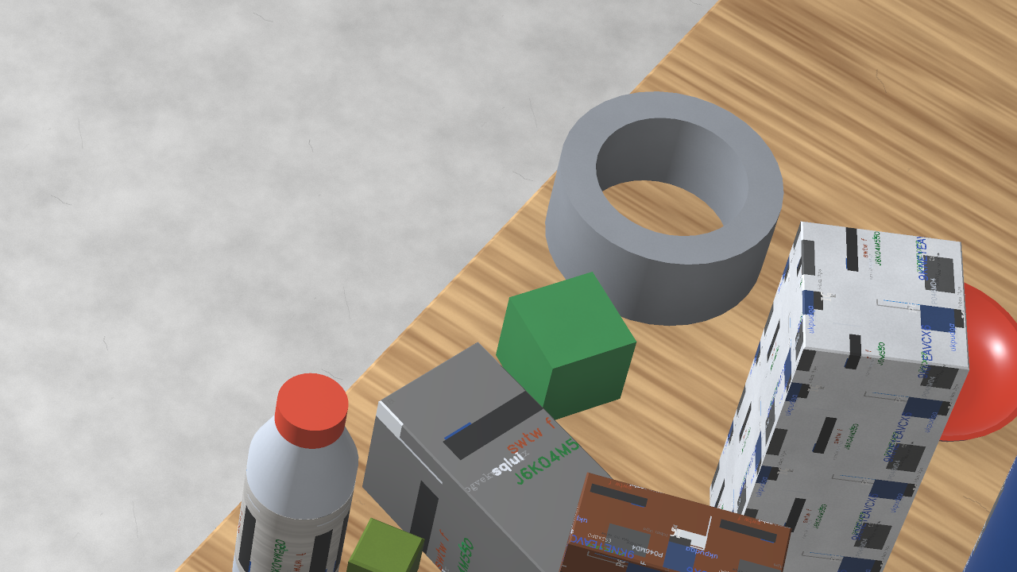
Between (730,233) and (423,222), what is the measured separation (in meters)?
1.121

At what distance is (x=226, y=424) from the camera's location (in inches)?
97.07

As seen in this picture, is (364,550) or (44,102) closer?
(364,550)

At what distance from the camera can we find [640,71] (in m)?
2.770

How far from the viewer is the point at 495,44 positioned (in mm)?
2765

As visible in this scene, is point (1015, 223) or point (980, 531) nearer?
point (980, 531)

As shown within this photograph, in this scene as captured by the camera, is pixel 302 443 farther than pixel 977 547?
No

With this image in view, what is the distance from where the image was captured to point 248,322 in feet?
8.308

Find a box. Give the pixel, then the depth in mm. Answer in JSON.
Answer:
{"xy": [848, 393], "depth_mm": 1306}

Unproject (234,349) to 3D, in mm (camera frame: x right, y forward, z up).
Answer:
(-219, 2513, -51)

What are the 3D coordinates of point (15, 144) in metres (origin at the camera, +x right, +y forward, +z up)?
(-0.410, 2.613, 0.117)

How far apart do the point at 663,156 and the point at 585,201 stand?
80 mm

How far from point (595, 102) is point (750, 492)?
1.395m

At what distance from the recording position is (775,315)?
53.59 inches

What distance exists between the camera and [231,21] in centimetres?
273.6

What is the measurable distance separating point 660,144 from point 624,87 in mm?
1185

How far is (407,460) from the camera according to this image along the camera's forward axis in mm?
1404

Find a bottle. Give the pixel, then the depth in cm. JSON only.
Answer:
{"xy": [299, 482], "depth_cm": 132.7}

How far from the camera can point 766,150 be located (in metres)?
1.556
